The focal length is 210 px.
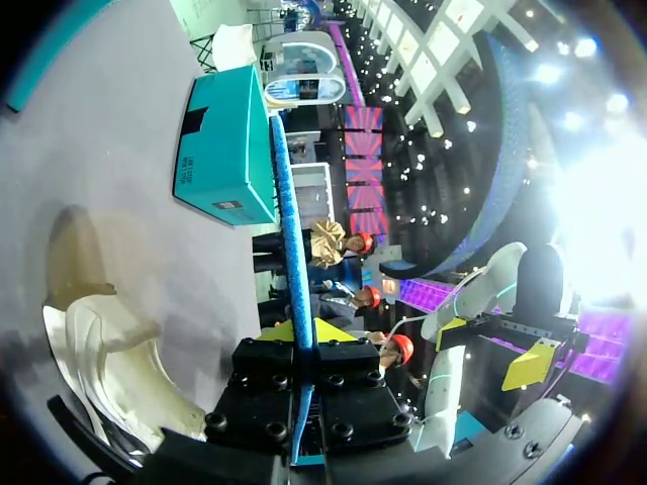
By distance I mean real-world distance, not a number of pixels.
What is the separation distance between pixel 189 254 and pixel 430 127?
6.050m

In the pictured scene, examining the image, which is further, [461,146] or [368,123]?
[368,123]

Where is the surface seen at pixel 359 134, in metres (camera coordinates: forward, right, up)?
(6.618, 1.473, 3.685)

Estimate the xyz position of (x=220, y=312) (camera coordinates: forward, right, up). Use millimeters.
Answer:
(481, -241, -178)

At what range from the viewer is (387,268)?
21.120 ft

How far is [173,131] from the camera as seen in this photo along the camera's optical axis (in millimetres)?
286

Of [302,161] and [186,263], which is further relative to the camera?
[302,161]

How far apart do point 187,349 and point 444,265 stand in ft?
18.253

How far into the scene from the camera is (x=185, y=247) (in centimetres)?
35.1

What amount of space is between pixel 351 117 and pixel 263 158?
719.8 cm

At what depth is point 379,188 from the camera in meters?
6.846

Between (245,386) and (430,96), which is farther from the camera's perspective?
(430,96)

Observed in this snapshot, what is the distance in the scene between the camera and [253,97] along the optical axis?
436mm

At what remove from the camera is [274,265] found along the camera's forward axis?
2119mm

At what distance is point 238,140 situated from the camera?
317mm

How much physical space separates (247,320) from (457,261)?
5353 mm

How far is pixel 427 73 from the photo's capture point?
12.686ft
